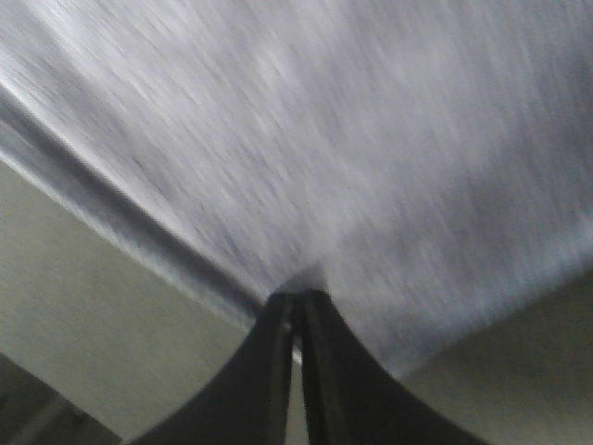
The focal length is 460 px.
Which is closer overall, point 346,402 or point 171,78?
point 346,402

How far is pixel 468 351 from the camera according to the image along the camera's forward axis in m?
0.112

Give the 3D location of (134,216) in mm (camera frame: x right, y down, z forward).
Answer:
(-43, 3, 124)

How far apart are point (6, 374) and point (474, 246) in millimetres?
432

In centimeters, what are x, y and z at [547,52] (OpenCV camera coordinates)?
(3.8, -2.4, 7.2)

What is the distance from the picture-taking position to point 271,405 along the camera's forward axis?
0.069 meters

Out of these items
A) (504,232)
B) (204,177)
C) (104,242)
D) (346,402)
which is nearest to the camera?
(346,402)

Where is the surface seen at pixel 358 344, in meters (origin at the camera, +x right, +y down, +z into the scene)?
(0.012, 0.027, 0.090)

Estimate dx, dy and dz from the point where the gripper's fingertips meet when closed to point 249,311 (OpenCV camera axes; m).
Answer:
(-0.013, -0.002, 0.007)

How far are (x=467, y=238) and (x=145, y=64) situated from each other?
76 mm

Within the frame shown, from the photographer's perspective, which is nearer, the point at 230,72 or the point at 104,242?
the point at 230,72

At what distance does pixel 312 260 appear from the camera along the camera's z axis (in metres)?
0.109

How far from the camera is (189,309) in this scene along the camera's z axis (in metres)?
0.134

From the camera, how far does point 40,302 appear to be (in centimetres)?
15.5

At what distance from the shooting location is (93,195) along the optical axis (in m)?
0.124

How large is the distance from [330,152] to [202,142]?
0.030 metres

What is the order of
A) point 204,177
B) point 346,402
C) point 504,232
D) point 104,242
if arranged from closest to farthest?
point 346,402 → point 504,232 → point 204,177 → point 104,242

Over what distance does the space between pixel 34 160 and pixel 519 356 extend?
129 millimetres

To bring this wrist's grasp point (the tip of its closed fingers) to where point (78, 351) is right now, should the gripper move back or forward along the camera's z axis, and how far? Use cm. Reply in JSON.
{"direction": "forward", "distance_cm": 4.4}

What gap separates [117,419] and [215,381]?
0.435 feet

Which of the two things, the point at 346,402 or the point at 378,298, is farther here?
the point at 378,298

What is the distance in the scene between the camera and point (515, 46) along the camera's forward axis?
0.072 metres

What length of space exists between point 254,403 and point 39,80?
8.8 cm

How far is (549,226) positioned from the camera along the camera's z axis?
8.7cm

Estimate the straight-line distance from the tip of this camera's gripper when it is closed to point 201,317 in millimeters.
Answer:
31

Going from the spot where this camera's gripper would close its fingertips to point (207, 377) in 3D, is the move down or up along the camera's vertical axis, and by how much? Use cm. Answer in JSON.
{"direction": "down", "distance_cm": 2.4}

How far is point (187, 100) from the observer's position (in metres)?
0.100
